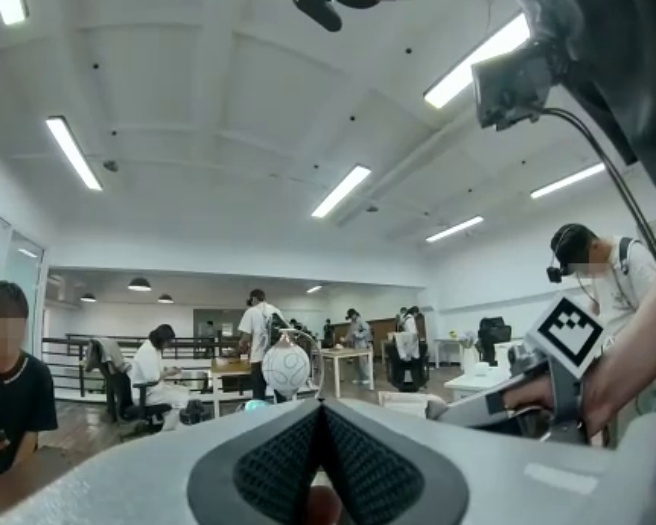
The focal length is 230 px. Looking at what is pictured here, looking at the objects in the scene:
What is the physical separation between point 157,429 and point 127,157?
146.29 inches

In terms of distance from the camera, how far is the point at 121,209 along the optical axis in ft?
10.33

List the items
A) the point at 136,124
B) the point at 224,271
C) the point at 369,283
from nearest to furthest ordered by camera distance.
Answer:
the point at 136,124
the point at 224,271
the point at 369,283

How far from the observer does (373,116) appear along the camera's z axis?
2735 mm

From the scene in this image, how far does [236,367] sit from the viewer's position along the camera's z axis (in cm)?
242.8

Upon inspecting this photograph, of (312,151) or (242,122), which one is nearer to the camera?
(242,122)

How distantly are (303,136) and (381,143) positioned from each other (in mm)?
1096

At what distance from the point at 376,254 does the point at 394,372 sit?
3.14 m

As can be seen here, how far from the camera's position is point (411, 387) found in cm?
263.6

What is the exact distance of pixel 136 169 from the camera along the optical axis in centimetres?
296.1

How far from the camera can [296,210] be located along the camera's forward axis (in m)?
4.65

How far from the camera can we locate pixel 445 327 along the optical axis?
532.2 cm

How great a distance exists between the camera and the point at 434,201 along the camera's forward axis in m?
4.29

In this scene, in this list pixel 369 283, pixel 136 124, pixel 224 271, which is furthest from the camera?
pixel 369 283

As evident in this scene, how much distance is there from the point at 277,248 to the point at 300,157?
1.72 meters

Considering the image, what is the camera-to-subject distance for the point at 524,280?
3.94 m

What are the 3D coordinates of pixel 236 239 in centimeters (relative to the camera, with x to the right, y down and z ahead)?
(-164.8, -43.6, 402.3)

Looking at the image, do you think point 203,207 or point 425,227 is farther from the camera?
point 425,227

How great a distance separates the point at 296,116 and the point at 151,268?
3.13 metres

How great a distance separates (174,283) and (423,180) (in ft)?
20.36

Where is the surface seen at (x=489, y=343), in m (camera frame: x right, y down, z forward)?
(2.883, 1.365, 3.445)

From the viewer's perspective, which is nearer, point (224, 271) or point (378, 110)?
point (378, 110)

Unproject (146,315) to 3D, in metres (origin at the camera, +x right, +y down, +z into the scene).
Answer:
(-4.627, 1.249, 4.854)
